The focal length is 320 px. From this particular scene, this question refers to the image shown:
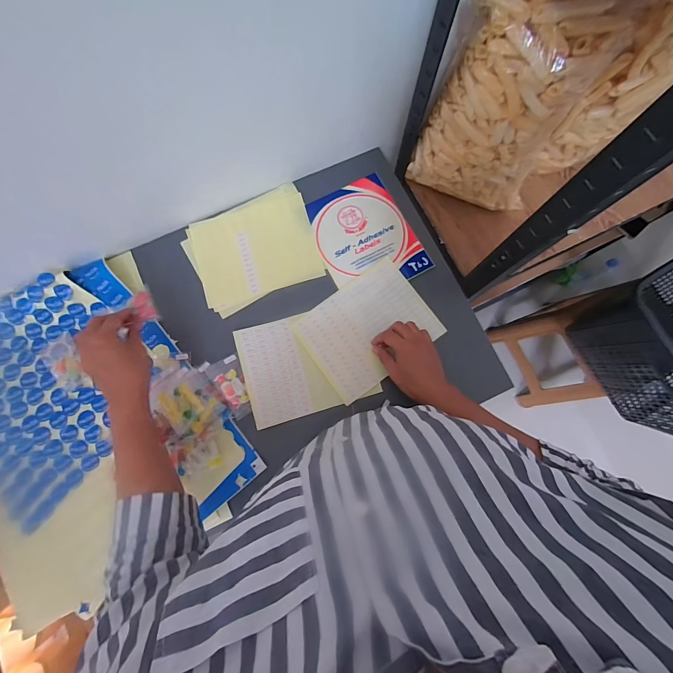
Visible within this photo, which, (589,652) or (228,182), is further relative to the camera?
(228,182)

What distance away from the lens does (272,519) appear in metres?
0.236

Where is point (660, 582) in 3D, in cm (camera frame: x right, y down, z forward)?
(16.6, 12.6, 16.3)

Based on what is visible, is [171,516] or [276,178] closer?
[171,516]

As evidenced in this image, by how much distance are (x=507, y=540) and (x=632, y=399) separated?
85.6cm

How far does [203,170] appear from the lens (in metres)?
0.556

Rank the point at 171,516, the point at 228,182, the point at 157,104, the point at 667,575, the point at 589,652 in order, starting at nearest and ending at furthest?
the point at 589,652 < the point at 667,575 < the point at 171,516 < the point at 157,104 < the point at 228,182

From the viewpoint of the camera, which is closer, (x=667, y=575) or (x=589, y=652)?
(x=589, y=652)

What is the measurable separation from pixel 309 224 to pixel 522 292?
1.129 m

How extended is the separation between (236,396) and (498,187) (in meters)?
0.540

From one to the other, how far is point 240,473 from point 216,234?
0.401 metres

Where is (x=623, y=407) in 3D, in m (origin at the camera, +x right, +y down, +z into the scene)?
(0.739, 0.183, 0.823)

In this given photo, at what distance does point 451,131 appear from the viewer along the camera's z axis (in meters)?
0.470

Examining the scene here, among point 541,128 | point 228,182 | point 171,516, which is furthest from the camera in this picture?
point 228,182

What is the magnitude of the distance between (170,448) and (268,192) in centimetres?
46.1

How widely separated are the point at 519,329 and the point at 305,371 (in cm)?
100.0

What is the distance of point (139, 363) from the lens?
0.397 meters

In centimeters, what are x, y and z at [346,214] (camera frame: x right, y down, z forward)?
(1.8, -21.6, 56.5)

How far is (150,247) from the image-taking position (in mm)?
545

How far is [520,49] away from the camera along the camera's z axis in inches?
13.82

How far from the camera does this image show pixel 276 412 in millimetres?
501

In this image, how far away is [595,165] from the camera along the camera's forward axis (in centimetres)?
28.3

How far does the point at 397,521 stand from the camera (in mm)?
216
